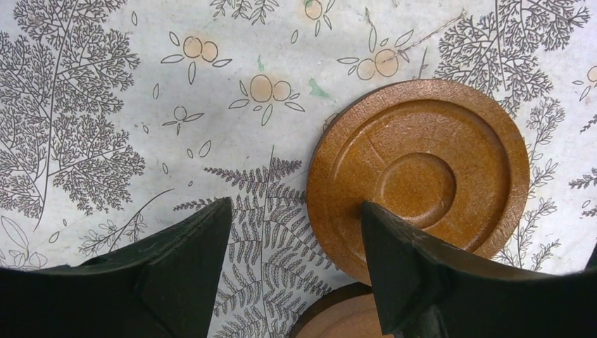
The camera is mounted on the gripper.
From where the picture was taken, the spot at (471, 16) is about 13.9 centimetres away.
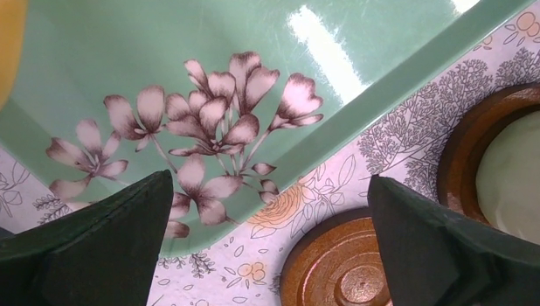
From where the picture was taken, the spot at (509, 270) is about 6.3 centimetres away.
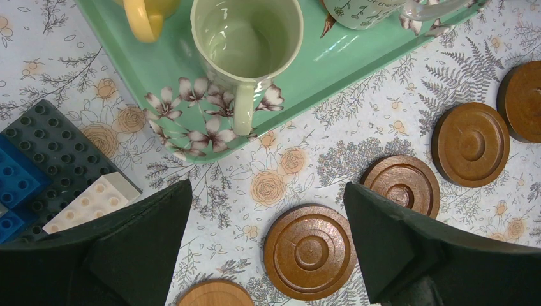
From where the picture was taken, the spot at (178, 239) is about 13.2 centimetres away.
